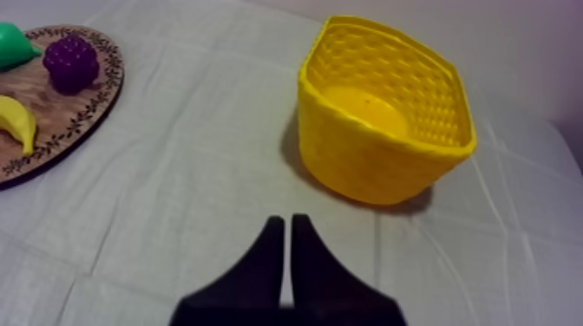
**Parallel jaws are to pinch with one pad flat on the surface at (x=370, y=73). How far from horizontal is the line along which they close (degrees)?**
10

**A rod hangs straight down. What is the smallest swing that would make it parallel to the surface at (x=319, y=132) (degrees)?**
13

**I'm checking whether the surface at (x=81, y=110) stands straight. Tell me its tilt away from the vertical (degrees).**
83

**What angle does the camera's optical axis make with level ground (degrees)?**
48

